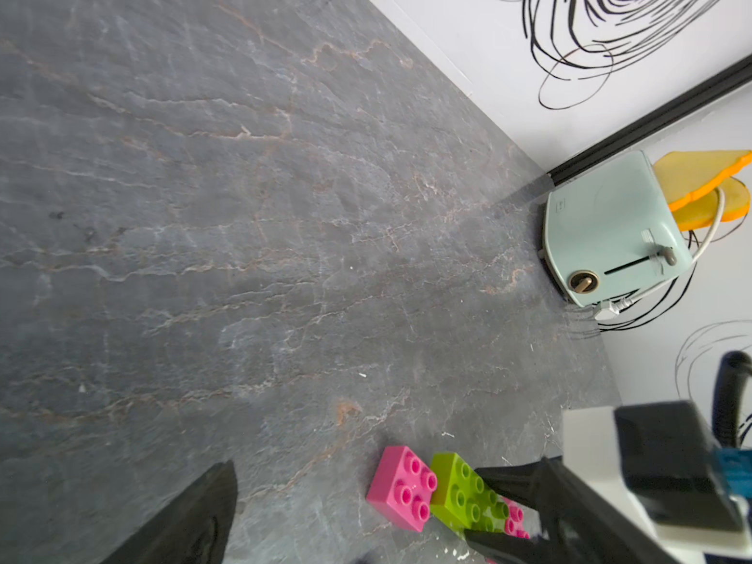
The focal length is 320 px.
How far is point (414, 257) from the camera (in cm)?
29.3
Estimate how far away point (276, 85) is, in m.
0.24
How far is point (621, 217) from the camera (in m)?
0.44
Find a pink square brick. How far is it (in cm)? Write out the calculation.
Pixel: (404, 485)
Edges: (374, 476), (431, 497)
Span in the image = √((431 − 374)² + (497 − 476)²) = 61 px
Physical span ≈ 3.7 cm
Distance = focal length × physical span ÷ span in the image = 320 × 3.7 ÷ 61 = 19.4 cm
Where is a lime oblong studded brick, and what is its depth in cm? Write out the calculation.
Pixel: (465, 504)
Edges: (441, 521), (482, 479)
Span in the image = √((482 − 441)² + (521 − 479)²) = 59 px
Physical span ≈ 3.7 cm
Distance = focal length × physical span ÷ span in the image = 320 × 3.7 ÷ 59 = 20.1 cm
